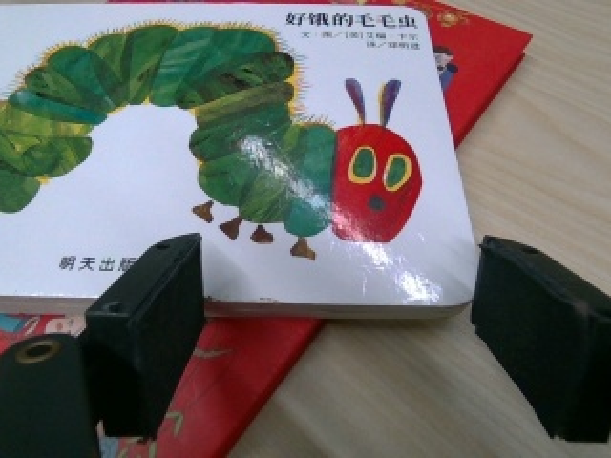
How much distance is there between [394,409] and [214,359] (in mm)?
49

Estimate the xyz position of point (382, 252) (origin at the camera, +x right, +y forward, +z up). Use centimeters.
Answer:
(1.8, 9.5, -0.5)

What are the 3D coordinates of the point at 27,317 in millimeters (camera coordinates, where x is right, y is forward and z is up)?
(-65, 95, -21)

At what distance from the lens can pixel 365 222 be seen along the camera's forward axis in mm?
99

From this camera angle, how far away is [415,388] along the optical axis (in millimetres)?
113

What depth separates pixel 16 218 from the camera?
0.097 metres

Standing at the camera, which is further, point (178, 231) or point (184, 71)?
point (184, 71)

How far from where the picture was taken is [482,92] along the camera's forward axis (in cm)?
15.7

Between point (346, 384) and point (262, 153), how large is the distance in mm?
67

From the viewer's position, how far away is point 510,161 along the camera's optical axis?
0.154 m

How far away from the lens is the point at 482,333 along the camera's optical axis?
89mm

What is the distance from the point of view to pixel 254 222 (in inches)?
3.86

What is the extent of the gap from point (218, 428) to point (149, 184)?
6.2 cm

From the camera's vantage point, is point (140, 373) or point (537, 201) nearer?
point (140, 373)

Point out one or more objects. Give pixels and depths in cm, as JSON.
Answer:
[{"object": "white caterpillar book", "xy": [180, 163], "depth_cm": 10.8}]

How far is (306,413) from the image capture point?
11.1cm

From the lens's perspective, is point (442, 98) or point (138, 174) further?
point (442, 98)

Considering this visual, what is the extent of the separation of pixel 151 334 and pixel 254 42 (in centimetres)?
11.8
